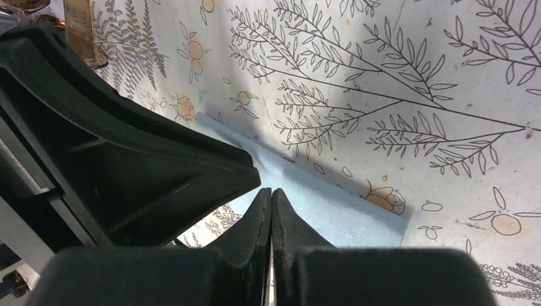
Between the point at (380,271) and the cloth at pixel (340,209), the nearer to the camera turns out to be the point at (380,271).
In camera coordinates, the point at (319,72) has a depth of 13.6cm.
The range from the camera to the point at (511,167) is 10.4cm.
